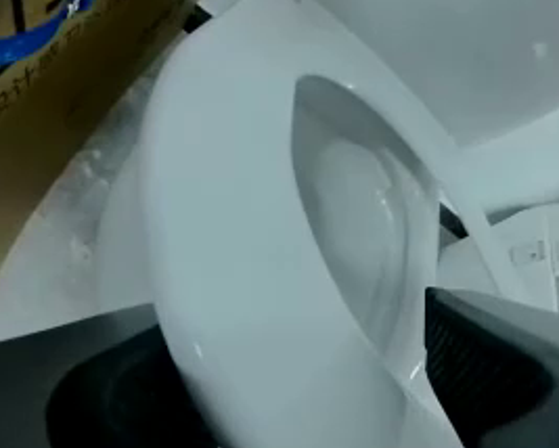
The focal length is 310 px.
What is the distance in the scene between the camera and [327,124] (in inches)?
15.48

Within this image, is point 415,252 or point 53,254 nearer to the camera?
point 415,252

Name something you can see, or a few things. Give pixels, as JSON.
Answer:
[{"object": "seat", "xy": [262, 239]}]

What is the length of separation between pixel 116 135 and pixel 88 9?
378mm

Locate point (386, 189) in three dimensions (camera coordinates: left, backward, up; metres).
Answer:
(-0.144, -0.414, 0.044)

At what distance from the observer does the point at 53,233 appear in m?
0.504

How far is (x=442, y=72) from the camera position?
31.8 cm

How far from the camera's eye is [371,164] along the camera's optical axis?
1.337ft

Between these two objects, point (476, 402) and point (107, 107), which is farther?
point (107, 107)

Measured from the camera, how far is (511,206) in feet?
2.993

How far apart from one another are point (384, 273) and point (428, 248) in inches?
2.60

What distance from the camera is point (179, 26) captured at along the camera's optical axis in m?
0.614

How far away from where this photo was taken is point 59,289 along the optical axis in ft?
1.647

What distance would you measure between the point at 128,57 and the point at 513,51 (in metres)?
0.541

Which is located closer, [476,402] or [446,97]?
[476,402]

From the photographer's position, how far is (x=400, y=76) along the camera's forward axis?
1.120ft

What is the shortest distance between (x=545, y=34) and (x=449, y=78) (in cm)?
12.7

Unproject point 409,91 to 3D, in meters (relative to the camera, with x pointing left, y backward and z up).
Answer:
(-0.163, -0.352, 0.164)
